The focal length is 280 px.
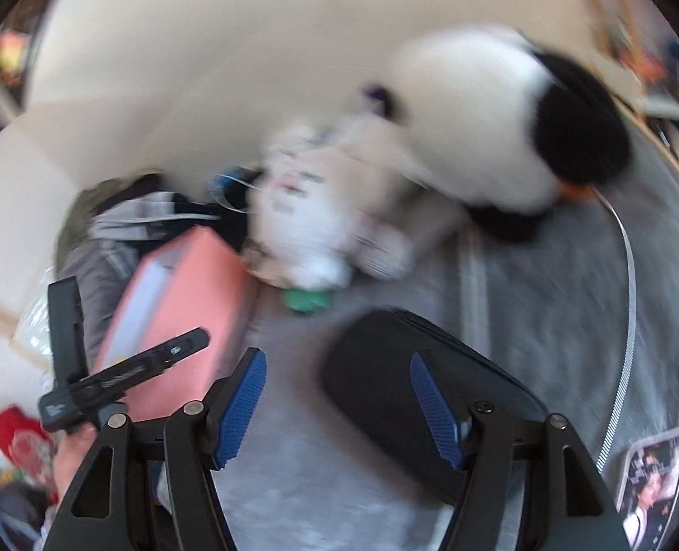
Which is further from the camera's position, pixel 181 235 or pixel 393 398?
pixel 181 235

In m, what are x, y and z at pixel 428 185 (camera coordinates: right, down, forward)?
(0.083, -0.085, 0.246)

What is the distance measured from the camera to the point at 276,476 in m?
0.241

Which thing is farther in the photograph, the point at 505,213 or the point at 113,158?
the point at 113,158

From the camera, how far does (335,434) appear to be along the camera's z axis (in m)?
0.240

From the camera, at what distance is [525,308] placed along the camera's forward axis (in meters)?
0.211

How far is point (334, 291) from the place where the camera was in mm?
351

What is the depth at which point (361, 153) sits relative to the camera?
10.64 inches

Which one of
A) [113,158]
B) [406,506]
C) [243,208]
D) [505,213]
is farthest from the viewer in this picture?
[113,158]

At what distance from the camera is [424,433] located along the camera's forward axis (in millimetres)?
180

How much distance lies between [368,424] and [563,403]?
16.2 cm

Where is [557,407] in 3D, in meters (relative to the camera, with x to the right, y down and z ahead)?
(0.169, 0.101, 0.150)

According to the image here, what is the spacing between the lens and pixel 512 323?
8.33 inches

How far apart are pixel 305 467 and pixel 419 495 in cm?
12.0

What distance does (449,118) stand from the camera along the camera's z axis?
6.55 inches

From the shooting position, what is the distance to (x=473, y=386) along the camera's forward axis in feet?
0.598

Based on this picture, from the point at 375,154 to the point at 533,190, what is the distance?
157 millimetres

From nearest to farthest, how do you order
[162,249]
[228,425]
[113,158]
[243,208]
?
[228,425] → [162,249] → [243,208] → [113,158]

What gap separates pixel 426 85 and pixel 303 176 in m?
0.153

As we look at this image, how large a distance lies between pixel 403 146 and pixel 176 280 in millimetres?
341

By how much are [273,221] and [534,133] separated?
0.246m

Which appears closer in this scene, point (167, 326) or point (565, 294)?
point (565, 294)

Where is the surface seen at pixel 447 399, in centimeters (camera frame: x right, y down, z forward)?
(3.4, 3.9, 7.8)
